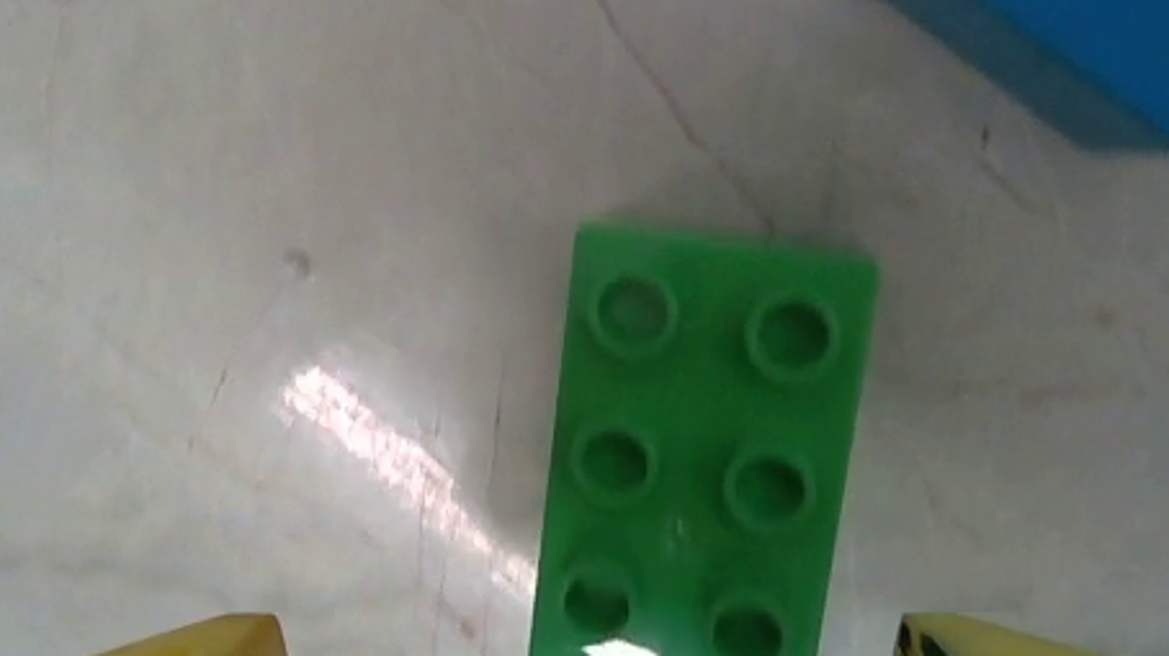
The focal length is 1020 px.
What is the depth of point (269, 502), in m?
0.141
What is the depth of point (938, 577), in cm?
12.3
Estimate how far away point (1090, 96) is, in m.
0.088
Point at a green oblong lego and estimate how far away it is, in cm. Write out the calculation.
Pixel: (709, 528)
Opposite edges: (546, 502), (835, 541)
Span in pixels = √((835 − 546)² + (541 − 502)²) = 292 px
True span ≈ 3.1 cm
Depth = focal length × true span ÷ span in pixels = 1020 × 3.1 ÷ 292 = 10.8 cm
